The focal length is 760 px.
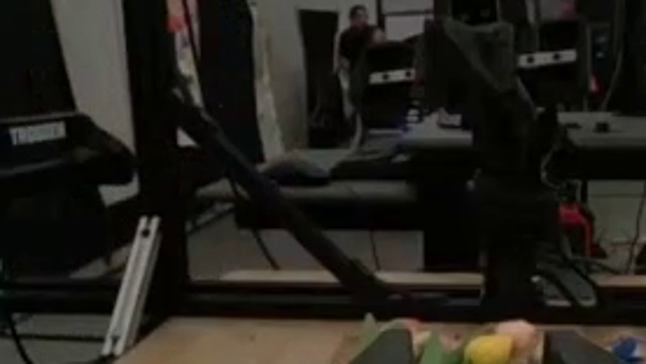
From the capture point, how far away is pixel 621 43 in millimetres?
1357

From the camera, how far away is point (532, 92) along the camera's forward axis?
23.96 inches

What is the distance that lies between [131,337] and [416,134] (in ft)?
1.78

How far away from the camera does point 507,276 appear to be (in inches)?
28.95

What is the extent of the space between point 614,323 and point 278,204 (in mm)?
355

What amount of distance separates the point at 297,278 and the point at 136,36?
310 mm

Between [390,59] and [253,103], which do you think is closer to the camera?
[390,59]

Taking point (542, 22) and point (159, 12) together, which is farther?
point (159, 12)

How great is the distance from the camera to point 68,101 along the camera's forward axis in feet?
12.70

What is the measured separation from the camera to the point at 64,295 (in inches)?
34.05

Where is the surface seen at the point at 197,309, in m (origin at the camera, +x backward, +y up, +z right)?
(-0.814, -0.135, -0.130)

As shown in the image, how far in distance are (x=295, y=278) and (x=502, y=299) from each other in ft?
0.82

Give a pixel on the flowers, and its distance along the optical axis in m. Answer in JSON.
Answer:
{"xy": [476, 360], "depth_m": 0.602}

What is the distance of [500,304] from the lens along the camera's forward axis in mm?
735

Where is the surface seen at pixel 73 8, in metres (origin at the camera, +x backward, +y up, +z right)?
(-3.892, 0.834, -1.190)

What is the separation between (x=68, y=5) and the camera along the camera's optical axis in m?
3.86

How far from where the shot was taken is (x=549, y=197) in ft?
2.35

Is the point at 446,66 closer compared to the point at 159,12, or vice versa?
the point at 446,66
